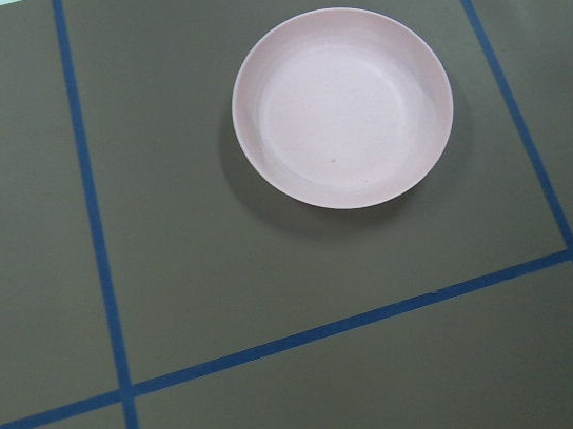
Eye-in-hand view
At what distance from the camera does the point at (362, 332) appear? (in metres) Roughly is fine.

roughly 0.42 meters

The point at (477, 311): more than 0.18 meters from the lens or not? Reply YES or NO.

YES

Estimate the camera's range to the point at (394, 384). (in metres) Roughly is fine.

roughly 0.41 meters

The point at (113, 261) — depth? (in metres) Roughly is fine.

roughly 0.44 meters

